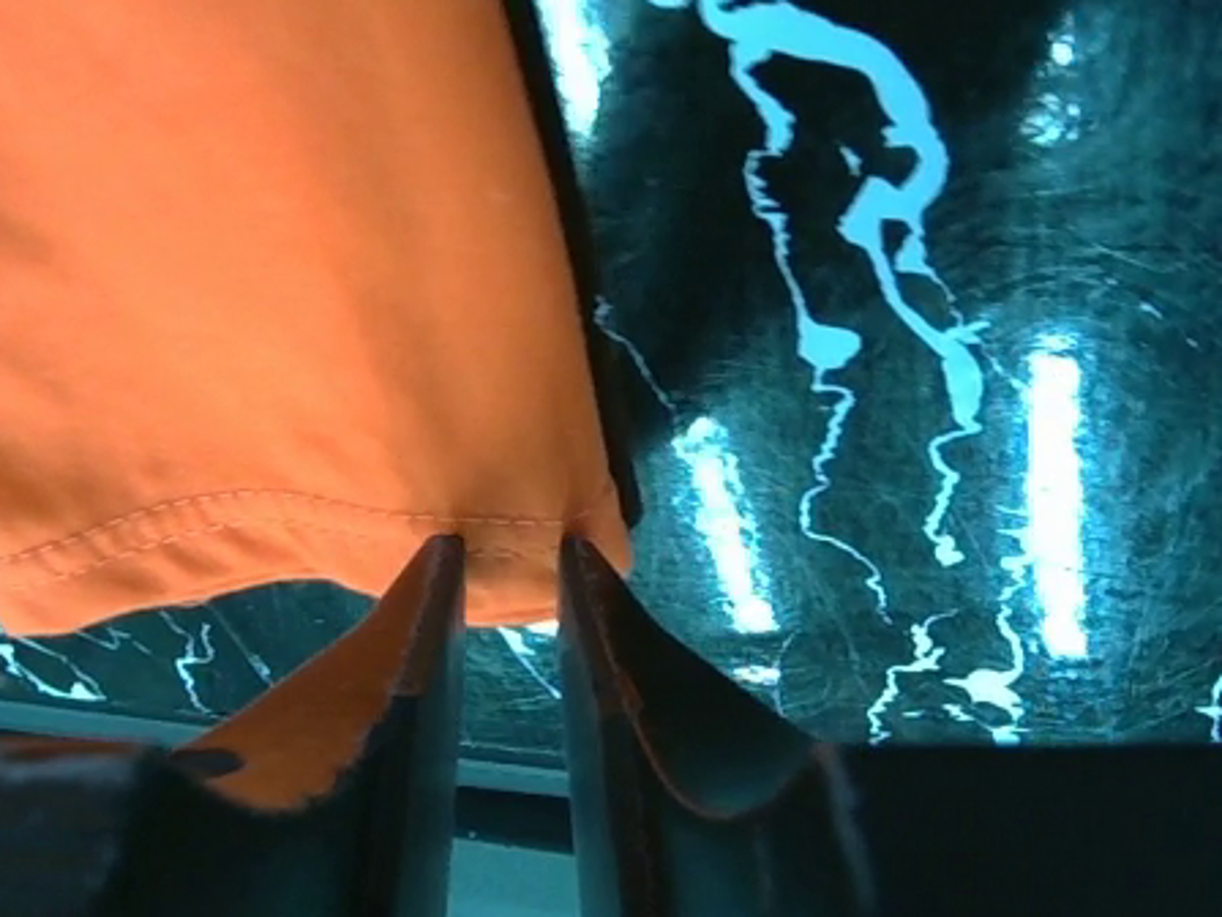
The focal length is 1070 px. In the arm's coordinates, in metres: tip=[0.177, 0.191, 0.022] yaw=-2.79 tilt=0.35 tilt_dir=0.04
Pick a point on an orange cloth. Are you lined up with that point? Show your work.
Orange cloth: pixel (102, 225)
Going straight down, the gripper lands at: (517, 544)
Gap right in the image ≈ -0.059 m
Gap up in the image ≈ 0.040 m
Image right, in the arm's axes = (cos(yaw), sin(yaw)) = (cos(-2.79), sin(-2.79)) = (-0.939, -0.344)
Image up, in the arm's axes = (-sin(yaw), cos(yaw)) = (0.344, -0.939)
Move = gap right × image right + gap up × image up = -0.059 × (-0.939, -0.344) + 0.040 × (0.344, -0.939) = (0.069, -0.017) m
New position = tip + move = (0.177, 0.191) + (0.069, -0.017) = (0.246, 0.174) m
Distance to move = √(0.069² + (-0.017)²) = 0.071 m
Lined up (within 0.02 m)? 0.071 ≥ 0.02, so no
